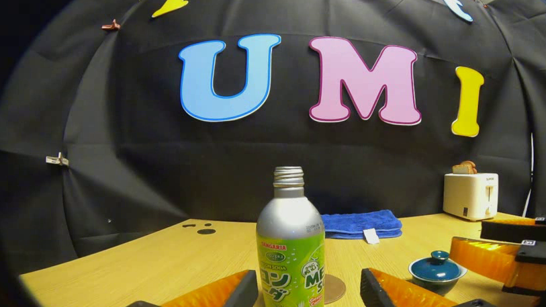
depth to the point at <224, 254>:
410 mm
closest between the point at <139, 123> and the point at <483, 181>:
the point at <483, 181>
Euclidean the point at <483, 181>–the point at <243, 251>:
712 mm
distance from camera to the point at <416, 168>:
575 mm
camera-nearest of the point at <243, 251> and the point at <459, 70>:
the point at <243, 251>
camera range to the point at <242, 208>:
641 mm
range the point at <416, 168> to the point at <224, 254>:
621 mm
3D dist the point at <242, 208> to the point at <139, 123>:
483 mm
